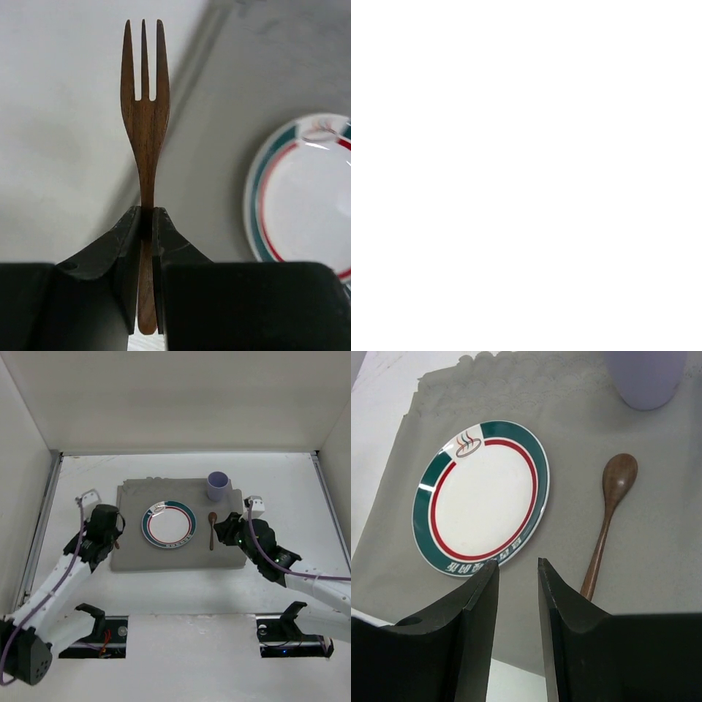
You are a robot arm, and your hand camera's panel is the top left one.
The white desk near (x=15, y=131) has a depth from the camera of 26 centimetres.
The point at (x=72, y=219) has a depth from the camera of 27 centimetres.
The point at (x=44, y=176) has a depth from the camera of 26 centimetres.
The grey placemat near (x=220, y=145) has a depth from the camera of 30 centimetres.
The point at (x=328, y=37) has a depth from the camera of 32 centimetres.
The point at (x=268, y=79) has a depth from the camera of 31 centimetres.
